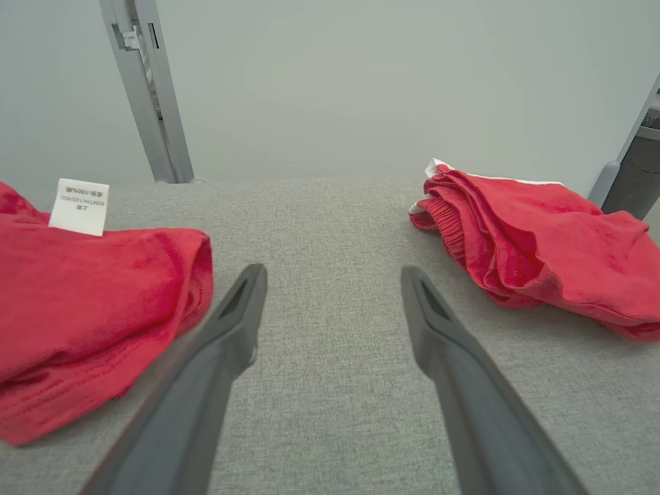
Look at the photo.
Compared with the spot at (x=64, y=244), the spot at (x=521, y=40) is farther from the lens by 0.432 m.
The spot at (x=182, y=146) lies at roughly 0.621 m from the camera.
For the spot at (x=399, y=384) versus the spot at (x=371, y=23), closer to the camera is the spot at (x=399, y=384).
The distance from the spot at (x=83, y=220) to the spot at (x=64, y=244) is 0.020 m.
